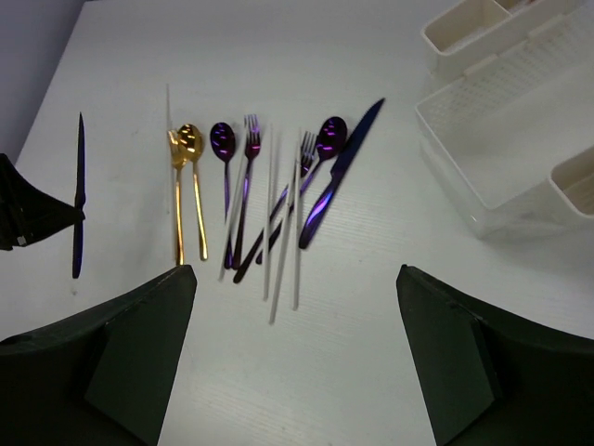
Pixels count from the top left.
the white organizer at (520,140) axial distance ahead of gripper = 23.8 centimetres
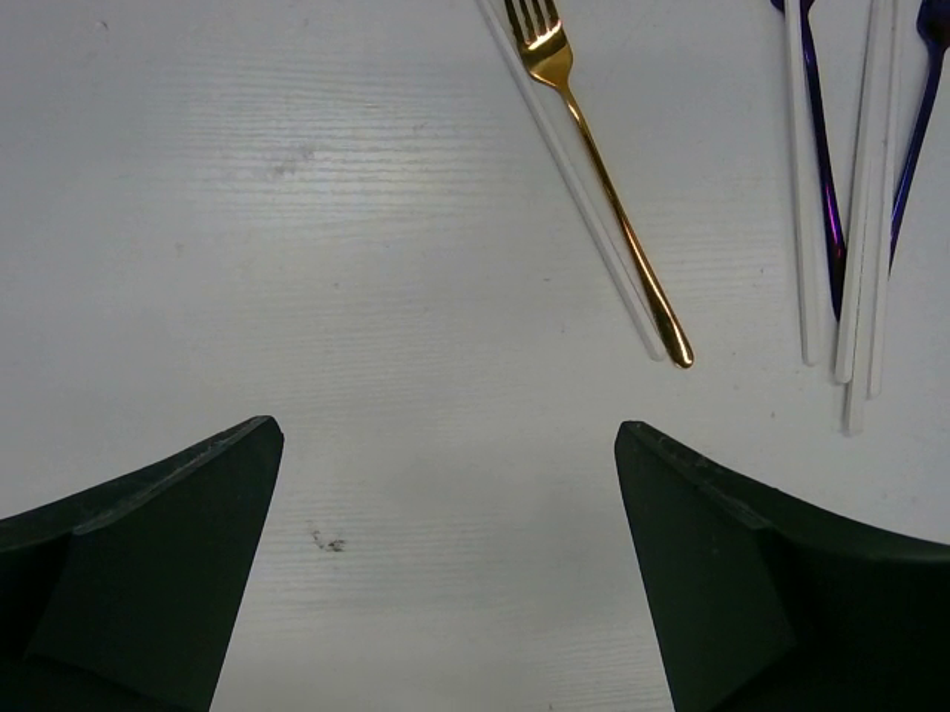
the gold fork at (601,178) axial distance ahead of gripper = 16.7 centimetres
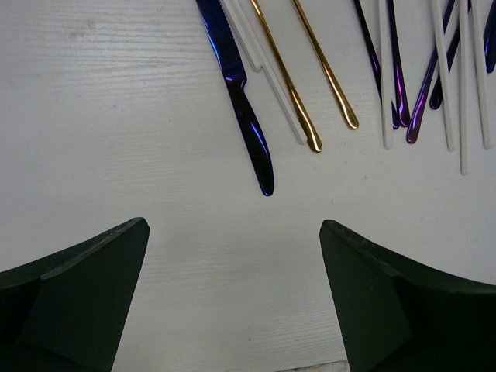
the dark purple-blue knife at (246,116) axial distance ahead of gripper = 13.1 centimetres
